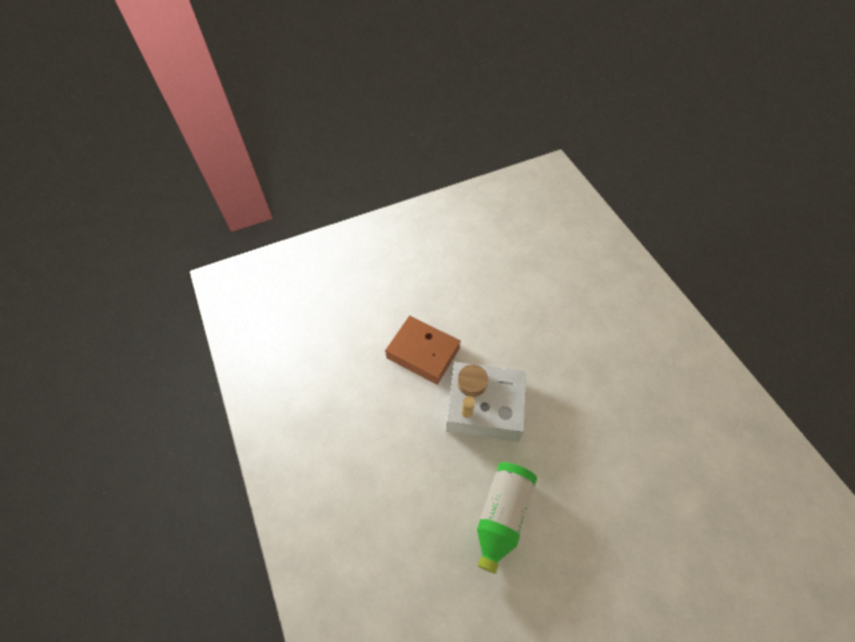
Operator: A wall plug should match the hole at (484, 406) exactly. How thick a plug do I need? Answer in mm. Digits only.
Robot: 18
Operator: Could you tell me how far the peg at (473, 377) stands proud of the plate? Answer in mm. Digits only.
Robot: 23
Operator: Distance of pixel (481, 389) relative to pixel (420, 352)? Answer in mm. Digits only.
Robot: 150
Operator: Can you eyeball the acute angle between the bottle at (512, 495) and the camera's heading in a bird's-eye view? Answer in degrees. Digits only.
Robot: 23
